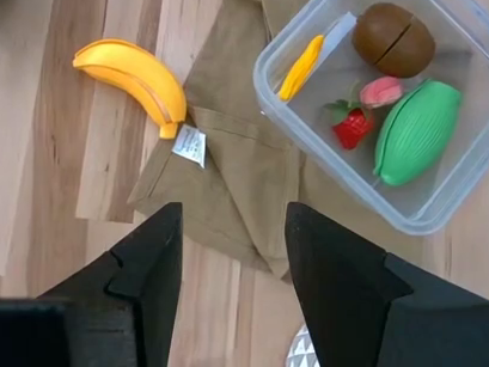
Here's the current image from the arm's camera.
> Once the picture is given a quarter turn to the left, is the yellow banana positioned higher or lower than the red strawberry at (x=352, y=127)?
lower
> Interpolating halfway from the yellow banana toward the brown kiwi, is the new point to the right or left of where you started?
right
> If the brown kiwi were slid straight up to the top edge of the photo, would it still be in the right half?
yes
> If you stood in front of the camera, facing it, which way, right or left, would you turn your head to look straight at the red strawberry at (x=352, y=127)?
left
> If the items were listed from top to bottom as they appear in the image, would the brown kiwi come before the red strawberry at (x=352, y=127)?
yes
